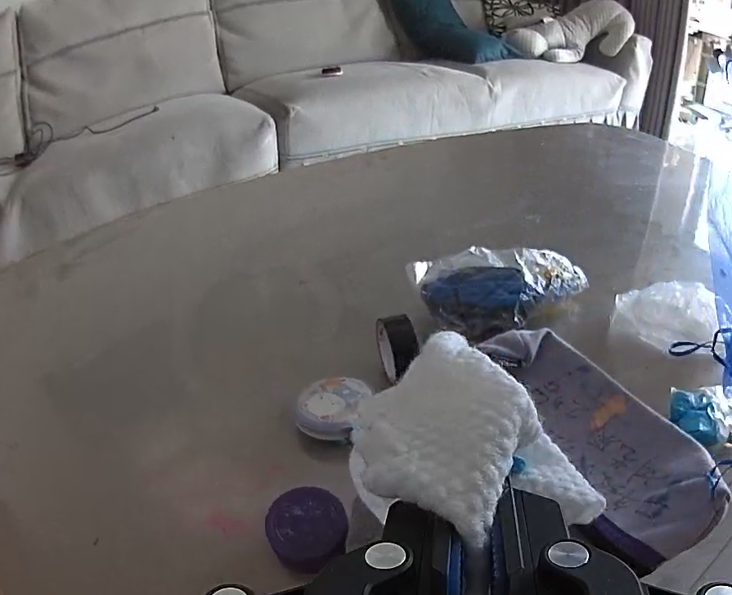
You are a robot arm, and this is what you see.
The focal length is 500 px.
**Question:** How far away from the viewer does point [244, 143] sit? Measure in centimeters. Return JSON.
**Answer:** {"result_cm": 124.0}

**Question:** Is point [231, 557] nearer to the camera than the shared table seen at [140, 363], or the other way round? Return JSON.
**Answer:** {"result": "point [231, 557]"}

**Question:** Point [271, 341] — depth? Measure in centimeters. Return JSON.
**Answer:** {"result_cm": 40.1}

